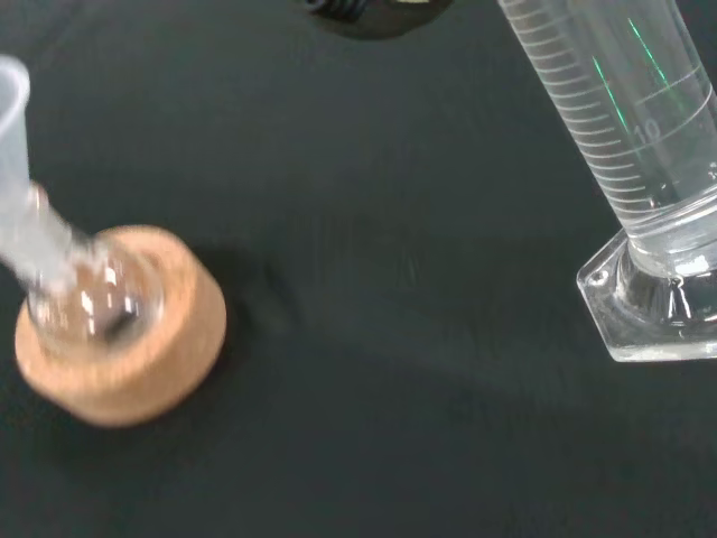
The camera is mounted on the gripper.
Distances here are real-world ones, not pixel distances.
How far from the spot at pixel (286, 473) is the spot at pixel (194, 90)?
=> I'd say 234 millimeters.
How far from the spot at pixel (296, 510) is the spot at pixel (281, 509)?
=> I'd say 5 millimeters.
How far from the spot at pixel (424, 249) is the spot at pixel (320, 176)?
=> I'd say 69 millimeters.
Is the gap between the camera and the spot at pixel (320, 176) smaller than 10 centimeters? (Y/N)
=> N
